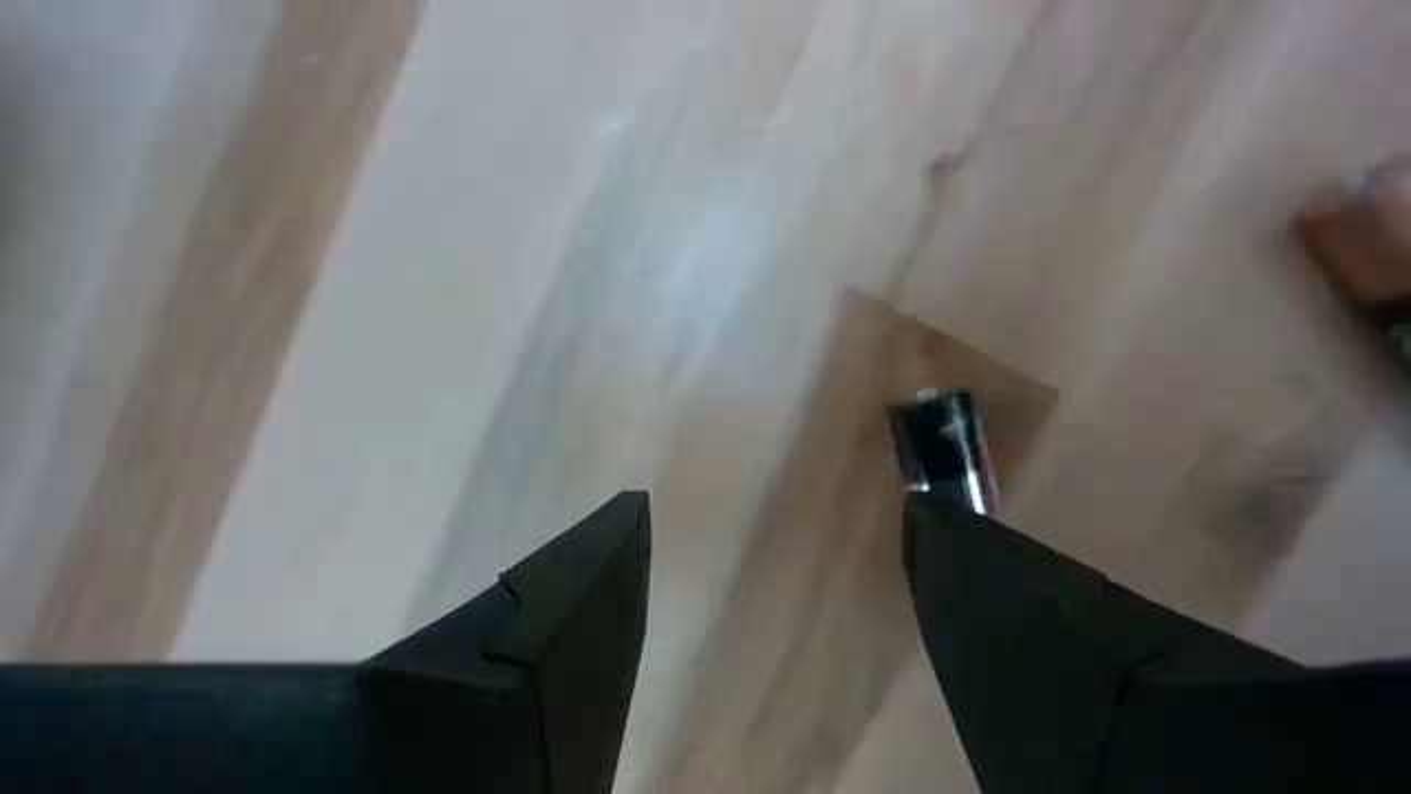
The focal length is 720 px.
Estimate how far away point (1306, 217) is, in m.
0.108
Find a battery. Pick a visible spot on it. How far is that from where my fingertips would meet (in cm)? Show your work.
Where the fingertips would meet: at (778, 528), depth ≈ 11.0 cm
Battery: at (944, 442), depth ≈ 11.5 cm
Ahead = object depth - fingertip depth = 11.5 - 11.0 = 0.5 cm
Right of the fingertips ≈ 2.7 cm
Down from the fingertips ≈ -1.3 cm
Straight-line distance = sqrt(ahead^2 + right^2 + down^2) = sqrt(0.5^2 + 2.7^2 + (-1.3)^2) = 3.0 cm
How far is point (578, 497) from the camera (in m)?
0.131
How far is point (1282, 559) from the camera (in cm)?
11.4
